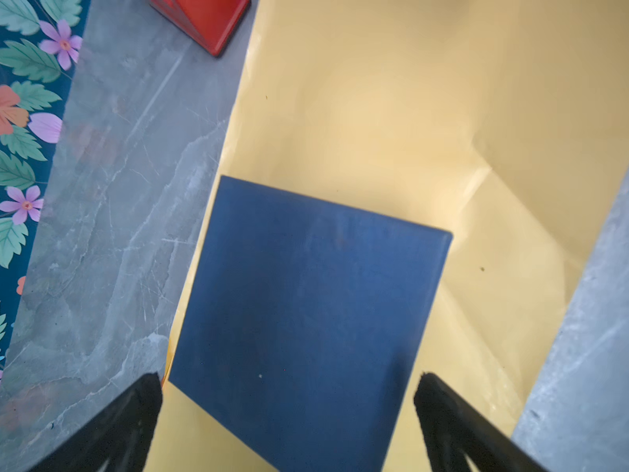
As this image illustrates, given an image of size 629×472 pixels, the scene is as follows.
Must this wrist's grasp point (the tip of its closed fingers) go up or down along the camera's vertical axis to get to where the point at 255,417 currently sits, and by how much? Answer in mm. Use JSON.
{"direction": "down", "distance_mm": 38}

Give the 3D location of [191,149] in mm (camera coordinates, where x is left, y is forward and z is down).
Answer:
(133, 272, -86)

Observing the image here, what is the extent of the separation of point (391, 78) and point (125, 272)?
33.3 centimetres

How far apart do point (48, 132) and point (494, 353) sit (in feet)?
2.063

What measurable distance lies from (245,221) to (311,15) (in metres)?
0.192

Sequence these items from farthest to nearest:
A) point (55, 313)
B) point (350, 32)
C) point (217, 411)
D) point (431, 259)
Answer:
point (55, 313), point (350, 32), point (217, 411), point (431, 259)

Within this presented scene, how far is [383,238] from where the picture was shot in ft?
0.402

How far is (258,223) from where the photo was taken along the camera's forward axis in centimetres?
14.7

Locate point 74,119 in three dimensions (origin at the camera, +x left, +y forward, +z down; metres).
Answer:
(0.359, 0.364, -0.163)

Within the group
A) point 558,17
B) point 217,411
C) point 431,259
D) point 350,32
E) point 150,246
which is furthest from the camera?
point 150,246

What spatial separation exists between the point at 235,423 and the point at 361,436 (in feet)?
0.227

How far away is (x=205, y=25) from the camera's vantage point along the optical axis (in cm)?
23.7

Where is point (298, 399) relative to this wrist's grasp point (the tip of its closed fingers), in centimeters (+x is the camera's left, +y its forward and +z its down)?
(-0.1, 3.6, 2.4)

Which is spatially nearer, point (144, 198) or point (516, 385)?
point (516, 385)

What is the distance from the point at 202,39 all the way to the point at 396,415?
31.5 cm

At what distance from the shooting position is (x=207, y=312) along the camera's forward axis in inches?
6.09

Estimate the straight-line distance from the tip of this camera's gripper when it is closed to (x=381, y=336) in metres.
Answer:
0.047

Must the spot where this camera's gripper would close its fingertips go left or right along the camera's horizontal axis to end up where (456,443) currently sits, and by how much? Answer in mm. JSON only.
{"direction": "right", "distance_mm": 49}

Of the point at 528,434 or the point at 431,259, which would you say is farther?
the point at 528,434

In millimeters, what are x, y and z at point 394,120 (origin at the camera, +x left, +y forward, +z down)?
(-57, 199, -78)

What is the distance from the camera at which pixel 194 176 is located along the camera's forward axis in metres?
0.267

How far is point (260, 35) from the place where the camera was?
25.0 centimetres

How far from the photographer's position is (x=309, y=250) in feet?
0.443

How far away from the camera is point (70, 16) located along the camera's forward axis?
1.253 ft

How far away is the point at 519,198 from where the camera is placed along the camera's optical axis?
16.9 centimetres

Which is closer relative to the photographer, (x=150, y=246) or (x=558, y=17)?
(x=558, y=17)

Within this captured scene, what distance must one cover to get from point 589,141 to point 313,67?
187mm
